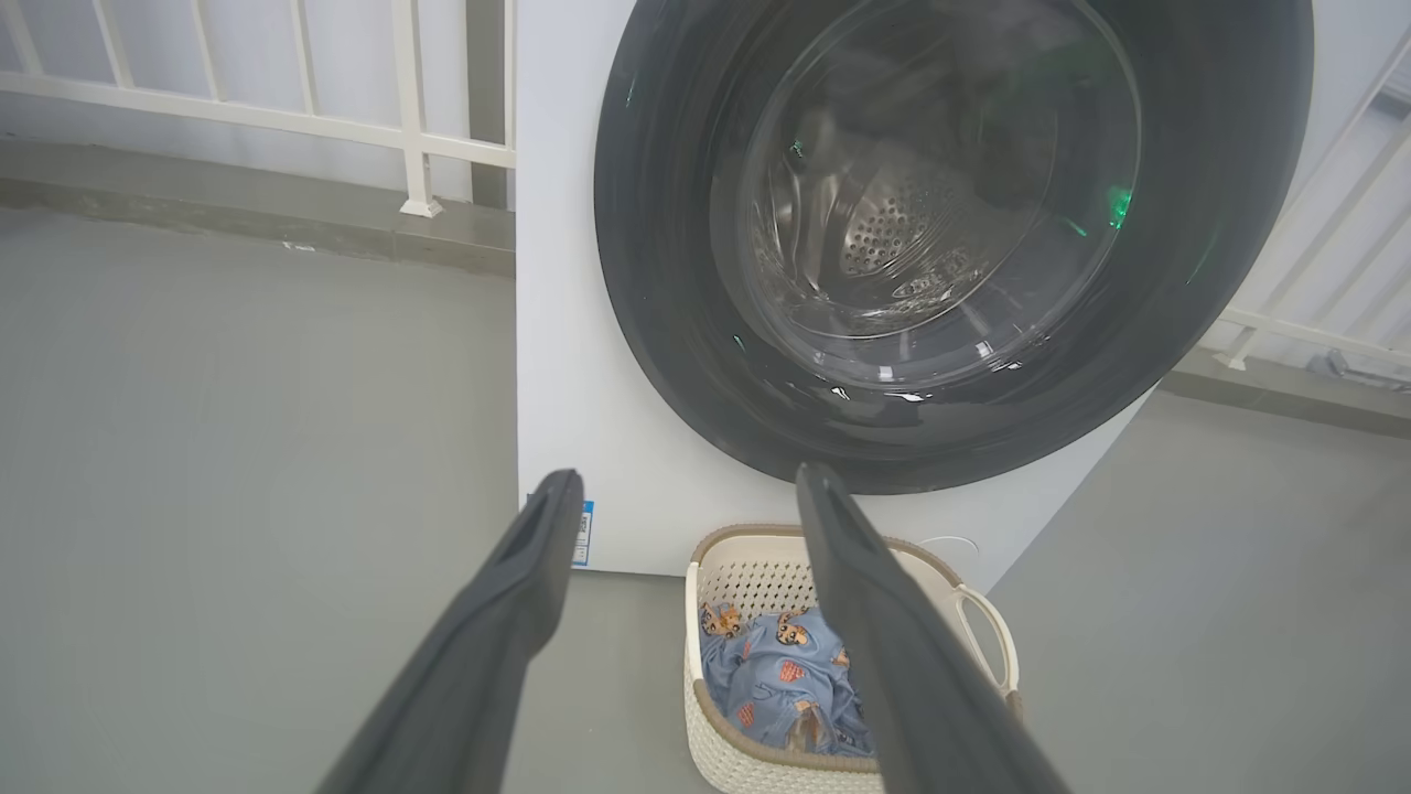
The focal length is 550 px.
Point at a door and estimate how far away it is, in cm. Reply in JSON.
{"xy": [661, 276], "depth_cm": 38.3}
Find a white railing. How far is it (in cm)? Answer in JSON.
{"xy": [407, 111], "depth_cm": 101.4}
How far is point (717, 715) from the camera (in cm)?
38.9
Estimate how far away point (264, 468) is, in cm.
63.9
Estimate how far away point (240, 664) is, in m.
0.463
